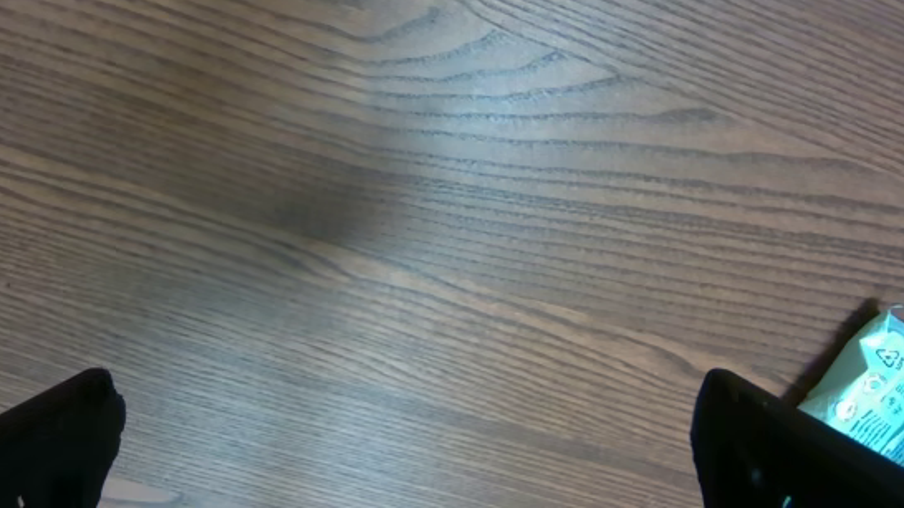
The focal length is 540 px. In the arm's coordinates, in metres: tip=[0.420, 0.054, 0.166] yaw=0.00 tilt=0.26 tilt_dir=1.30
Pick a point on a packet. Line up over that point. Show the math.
Packet: pixel (870, 392)
Spot straight below the gripper: (355, 208)
Gap right in the picture ≈ 0.281 m
Gap up in the picture ≈ -0.100 m
Picture right, in the arm's axes = (cos(yaw), sin(yaw)) = (cos(0.00), sin(0.00)) = (1.000, 0.000)
Picture up, in the arm's axes = (-sin(yaw), cos(yaw)) = (0.000, 1.000)
Move = gap right · picture right + gap up · picture up = 0.281 · (1.000, 0.000) + (-0.100) · (0.000, 1.000) = (0.281, -0.100) m
Goal = tip + move = (0.420, 0.054) + (0.281, -0.100) = (0.701, -0.046) m
Distance to move = √(0.281² + (-0.100)²) = 0.298 m
Lined up to begin with (within 0.02 m)? 0.298 ≥ 0.02, so no
